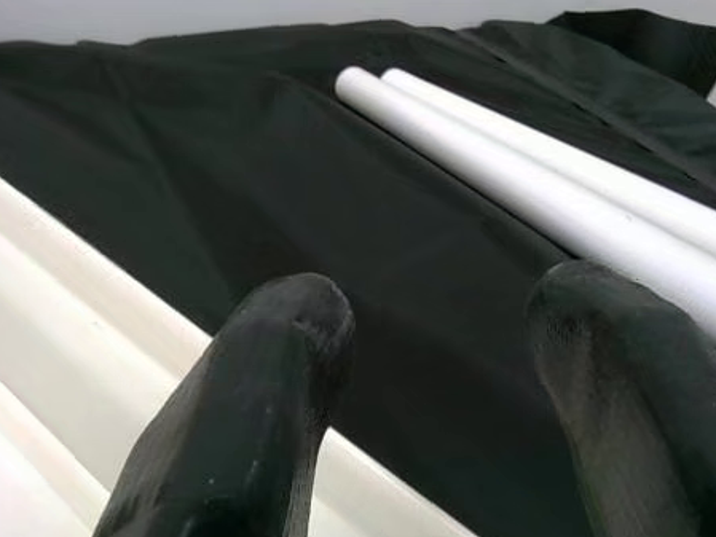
From the viewpoint of this photo, the spot at column 34, row 427 is 20.7 cm away.
For the spot at column 275, row 144 versus the spot at column 617, row 252, closer to the camera is the spot at column 617, row 252.
Seen from the camera, the spot at column 576, row 199 lies at a depth of 33.3 cm.
The estimated depth of the spot at column 429, row 193 from the camera is 34.9 cm.
Judging by eye, the spot at column 324, row 217 is 32.2 cm from the camera.
The spot at column 673, row 196 is at a depth of 33.6 cm.
